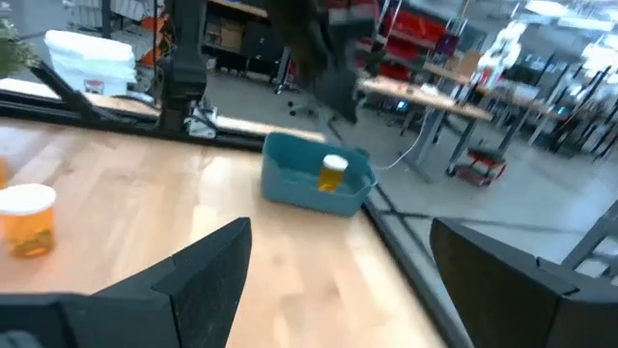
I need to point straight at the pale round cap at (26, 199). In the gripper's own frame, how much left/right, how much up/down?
The in-plane displacement from the gripper axis to the pale round cap at (26, 199) amounts to 28.9 centimeters to the left and 7.3 centimeters down.

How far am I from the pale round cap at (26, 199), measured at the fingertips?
Around 34.8 centimeters to the pale round cap at (26, 199).

